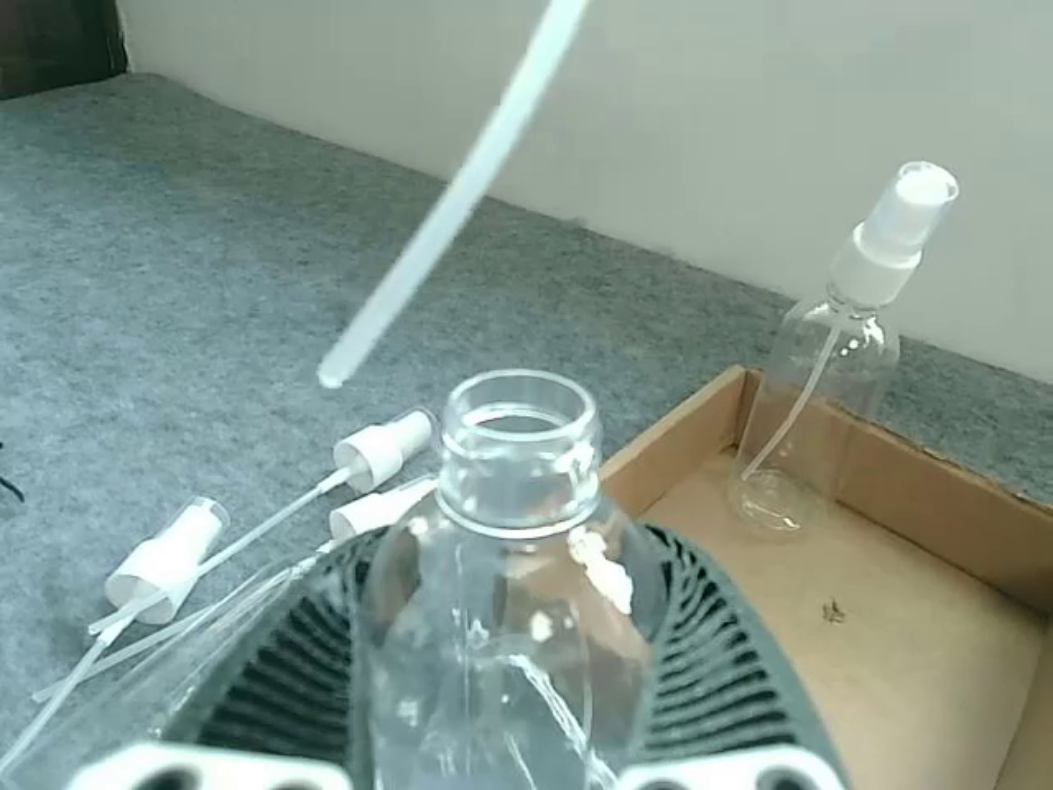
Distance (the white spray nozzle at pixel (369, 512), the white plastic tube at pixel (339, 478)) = 35mm
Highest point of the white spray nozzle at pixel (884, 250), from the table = 145mm
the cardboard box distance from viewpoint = 268mm
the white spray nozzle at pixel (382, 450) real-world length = 40mm
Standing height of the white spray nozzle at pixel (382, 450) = 19mm
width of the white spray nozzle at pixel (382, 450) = 21mm
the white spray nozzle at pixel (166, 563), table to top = 20mm
